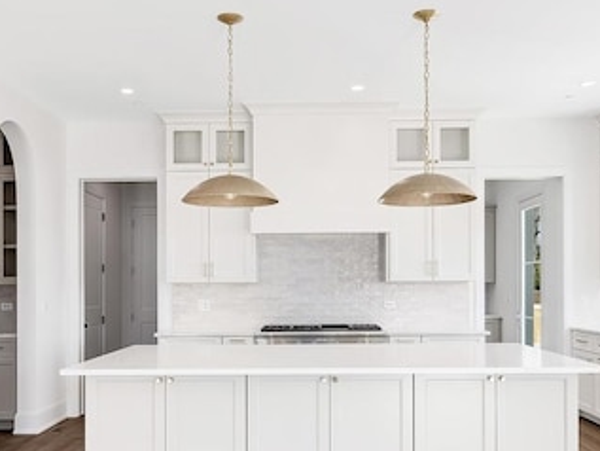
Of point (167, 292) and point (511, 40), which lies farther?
point (167, 292)

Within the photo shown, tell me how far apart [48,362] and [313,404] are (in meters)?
3.27

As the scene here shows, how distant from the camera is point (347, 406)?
132 inches

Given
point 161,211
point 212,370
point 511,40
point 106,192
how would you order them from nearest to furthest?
point 212,370
point 511,40
point 161,211
point 106,192

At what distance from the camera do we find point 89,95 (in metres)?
5.43

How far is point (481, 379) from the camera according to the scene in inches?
132

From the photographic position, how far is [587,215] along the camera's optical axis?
243 inches

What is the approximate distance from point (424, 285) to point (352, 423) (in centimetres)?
297

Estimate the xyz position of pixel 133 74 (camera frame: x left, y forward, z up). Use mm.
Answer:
(1227, 4901, 1092)

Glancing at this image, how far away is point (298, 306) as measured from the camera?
20.1ft

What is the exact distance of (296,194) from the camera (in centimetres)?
565

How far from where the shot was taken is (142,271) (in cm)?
807

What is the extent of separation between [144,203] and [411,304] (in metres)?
3.70

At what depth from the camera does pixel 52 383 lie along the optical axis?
576cm

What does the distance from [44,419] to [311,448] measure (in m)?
3.20

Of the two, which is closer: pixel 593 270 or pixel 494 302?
pixel 593 270

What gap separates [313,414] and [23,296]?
3.19 meters

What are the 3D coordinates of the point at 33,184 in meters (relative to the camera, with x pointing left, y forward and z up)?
(2.26, 5.55, 0.33)

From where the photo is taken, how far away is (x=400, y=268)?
19.1ft

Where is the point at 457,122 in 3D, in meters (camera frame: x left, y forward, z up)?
(-1.41, 5.98, 0.91)

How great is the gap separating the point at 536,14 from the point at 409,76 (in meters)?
1.23

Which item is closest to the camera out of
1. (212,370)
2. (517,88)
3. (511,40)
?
(212,370)

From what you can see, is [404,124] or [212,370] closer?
[212,370]
